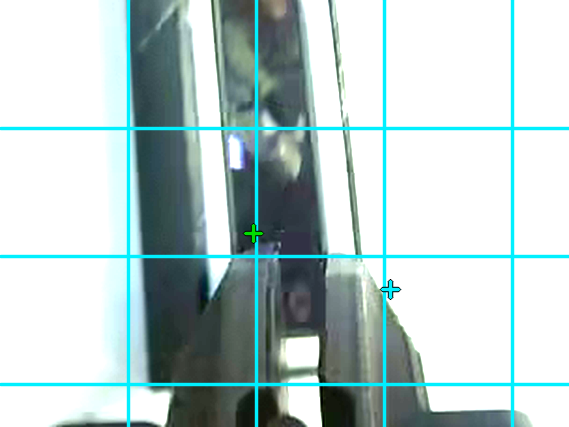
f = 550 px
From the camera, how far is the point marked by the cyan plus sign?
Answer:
17.2 cm
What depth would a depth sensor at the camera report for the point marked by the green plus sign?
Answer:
11.3 cm
